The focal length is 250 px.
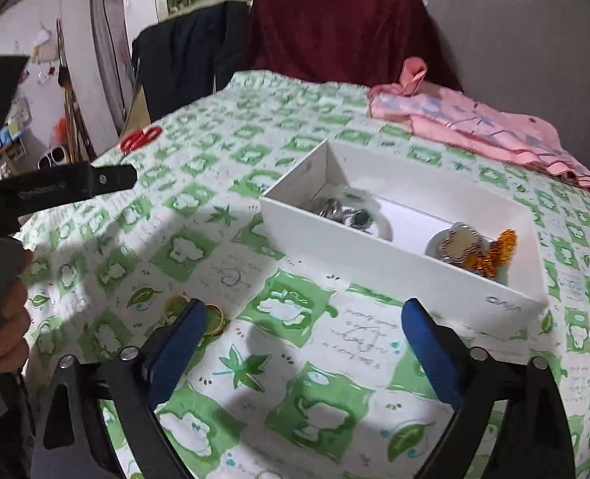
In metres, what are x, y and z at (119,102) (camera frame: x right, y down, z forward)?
(-1.770, -1.339, 1.760)

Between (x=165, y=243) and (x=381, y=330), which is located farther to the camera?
(x=165, y=243)

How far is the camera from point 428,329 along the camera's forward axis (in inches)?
3.26

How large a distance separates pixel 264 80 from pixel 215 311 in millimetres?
587

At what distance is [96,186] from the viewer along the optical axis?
114mm

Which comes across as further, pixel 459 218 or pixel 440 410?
pixel 459 218

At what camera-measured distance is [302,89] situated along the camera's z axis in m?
0.473

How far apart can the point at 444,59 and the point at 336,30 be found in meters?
0.319

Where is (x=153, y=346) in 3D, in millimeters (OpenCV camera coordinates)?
(-50, 38, 73)

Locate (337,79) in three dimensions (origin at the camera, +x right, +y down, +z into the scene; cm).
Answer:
(9.6, -37.3, 49.4)

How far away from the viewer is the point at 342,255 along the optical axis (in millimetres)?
144

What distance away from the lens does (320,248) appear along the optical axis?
15.1cm

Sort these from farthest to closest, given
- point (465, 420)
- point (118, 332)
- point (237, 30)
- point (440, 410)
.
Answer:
1. point (237, 30)
2. point (118, 332)
3. point (440, 410)
4. point (465, 420)

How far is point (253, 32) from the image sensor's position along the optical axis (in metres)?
0.504

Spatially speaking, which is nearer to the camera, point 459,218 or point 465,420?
point 465,420

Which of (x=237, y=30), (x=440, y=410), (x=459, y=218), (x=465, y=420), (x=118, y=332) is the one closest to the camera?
(x=465, y=420)

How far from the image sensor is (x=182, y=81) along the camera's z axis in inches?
28.51

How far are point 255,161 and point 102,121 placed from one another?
2690mm

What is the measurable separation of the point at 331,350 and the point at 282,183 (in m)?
0.108

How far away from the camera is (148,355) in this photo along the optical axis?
0.068m

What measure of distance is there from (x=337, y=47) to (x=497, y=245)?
540mm

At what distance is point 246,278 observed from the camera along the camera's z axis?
0.537 ft

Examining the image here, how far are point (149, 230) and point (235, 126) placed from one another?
8.93 inches
